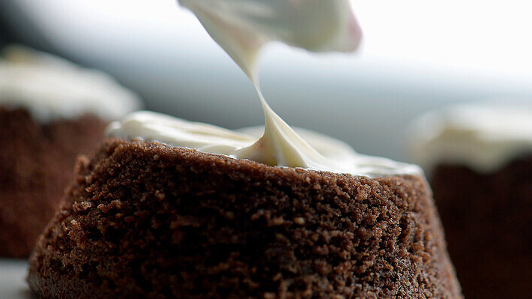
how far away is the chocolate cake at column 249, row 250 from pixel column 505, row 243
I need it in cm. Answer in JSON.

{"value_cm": 10}

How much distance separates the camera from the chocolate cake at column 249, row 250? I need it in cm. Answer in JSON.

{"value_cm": 21}

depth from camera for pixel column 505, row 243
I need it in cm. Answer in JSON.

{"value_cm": 30}

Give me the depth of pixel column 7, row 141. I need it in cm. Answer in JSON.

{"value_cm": 28}

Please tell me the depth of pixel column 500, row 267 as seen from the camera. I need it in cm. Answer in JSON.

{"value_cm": 30}

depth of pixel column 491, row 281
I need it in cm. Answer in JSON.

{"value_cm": 30}

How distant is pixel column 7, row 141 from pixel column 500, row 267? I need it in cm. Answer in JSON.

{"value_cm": 11}

